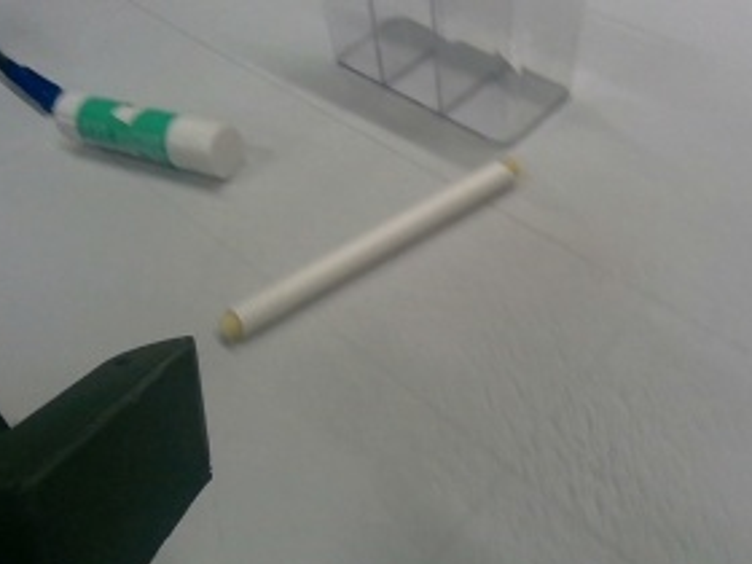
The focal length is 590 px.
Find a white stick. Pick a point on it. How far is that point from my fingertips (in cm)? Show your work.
Where the fingertips would meet: pixel (485, 355), depth ≈ 11.2 cm
White stick: pixel (256, 312), depth ≈ 23.1 cm
Ahead = object depth − fingertip depth = 23.1 − 11.2 = 11.9 cm
Right of the fingertips ≈ -8.1 cm
Down from the fingertips ≈ -1.0 cm
Distance = √(ahead² + right² + down²) = √(11.9² + (-8.1)² + (-1.0)²) = 14.4 cm
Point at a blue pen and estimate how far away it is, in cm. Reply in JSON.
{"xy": [36, 87], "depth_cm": 32.8}
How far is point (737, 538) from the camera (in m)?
0.18
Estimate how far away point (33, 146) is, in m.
0.31
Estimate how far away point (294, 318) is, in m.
0.24
